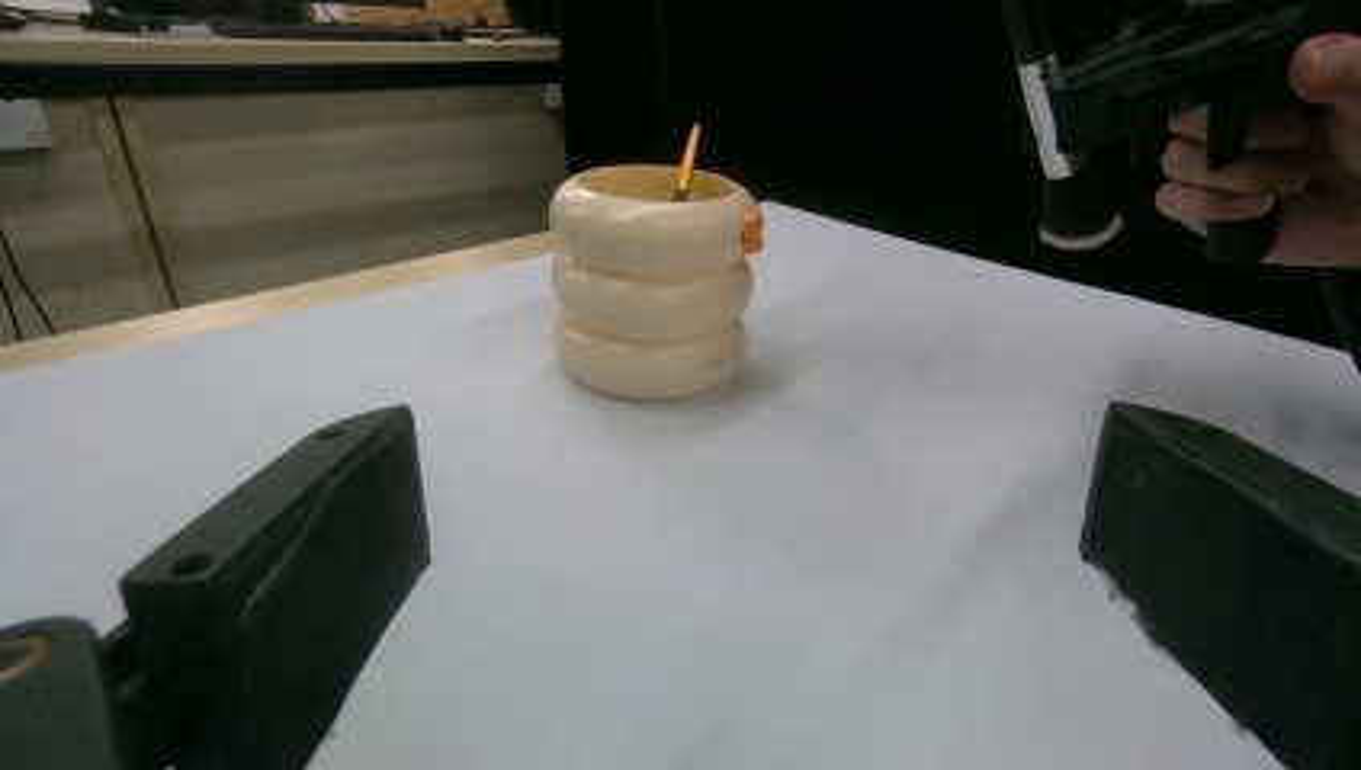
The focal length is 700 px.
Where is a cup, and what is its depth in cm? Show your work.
Pixel: (650, 280)
Edges: (553, 282), (752, 282)
Size in the image = 752 − 553 = 199 px
Physical size ≈ 9.7 cm
Distance = focal length × physical size / size in the image = 700 × 9.7 / 199 = 34.1 cm
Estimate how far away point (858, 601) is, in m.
0.239
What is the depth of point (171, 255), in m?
1.290
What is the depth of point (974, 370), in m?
0.404
